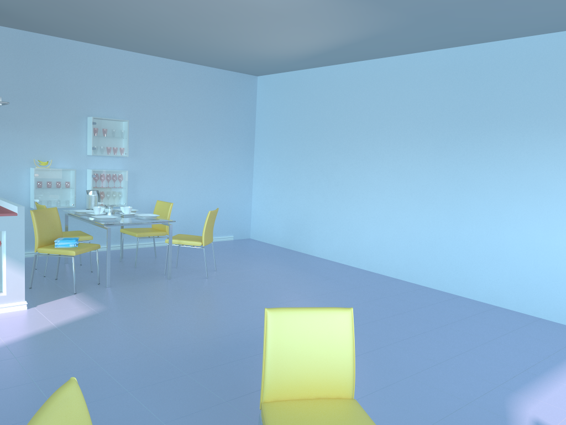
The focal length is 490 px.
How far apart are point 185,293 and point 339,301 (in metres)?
1.40

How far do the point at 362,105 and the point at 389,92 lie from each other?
394mm

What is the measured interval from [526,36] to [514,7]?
0.92 m

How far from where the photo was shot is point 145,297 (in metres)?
4.28

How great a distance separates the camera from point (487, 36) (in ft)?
15.0

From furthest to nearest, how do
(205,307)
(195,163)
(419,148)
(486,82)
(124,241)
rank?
(195,163) > (124,241) > (419,148) > (486,82) > (205,307)

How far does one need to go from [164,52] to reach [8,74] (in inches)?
69.4

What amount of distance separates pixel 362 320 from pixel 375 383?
45.3 inches

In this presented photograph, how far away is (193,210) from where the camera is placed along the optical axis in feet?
22.9

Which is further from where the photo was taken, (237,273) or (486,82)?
(237,273)

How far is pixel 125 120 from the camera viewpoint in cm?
602

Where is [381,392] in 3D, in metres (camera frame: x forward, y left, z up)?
(2.72, -0.55, -1.00)

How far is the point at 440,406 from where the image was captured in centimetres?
260

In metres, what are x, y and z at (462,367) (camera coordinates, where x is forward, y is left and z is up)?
(3.13, -1.15, -0.99)

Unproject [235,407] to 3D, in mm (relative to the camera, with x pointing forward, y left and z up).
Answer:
(2473, 241, -983)

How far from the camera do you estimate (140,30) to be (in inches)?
198

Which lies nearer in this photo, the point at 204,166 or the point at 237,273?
the point at 237,273

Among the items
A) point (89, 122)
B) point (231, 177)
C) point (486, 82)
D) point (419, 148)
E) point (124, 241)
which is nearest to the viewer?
point (486, 82)

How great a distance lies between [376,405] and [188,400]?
978mm

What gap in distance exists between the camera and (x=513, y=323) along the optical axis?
4.09 metres

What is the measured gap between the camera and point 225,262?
5867 mm

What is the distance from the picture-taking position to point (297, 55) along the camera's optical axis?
5.83m

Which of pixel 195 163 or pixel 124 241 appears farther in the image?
pixel 195 163
